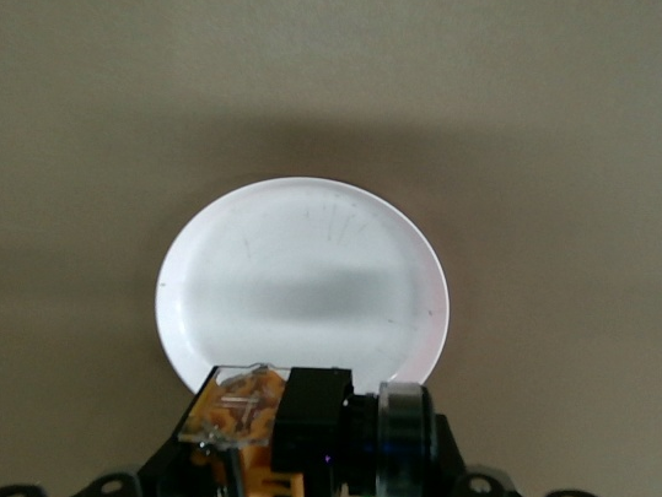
Q: Camera-to-orange switch at (248, 408) range? No need to be exact.
A: around 131 mm
Q: Camera-to-surface at (462, 384) range? No need to be exact.
A: around 340 mm
Q: Camera-to-surface at (391, 469) range? No need to be exact.
A: around 119 mm
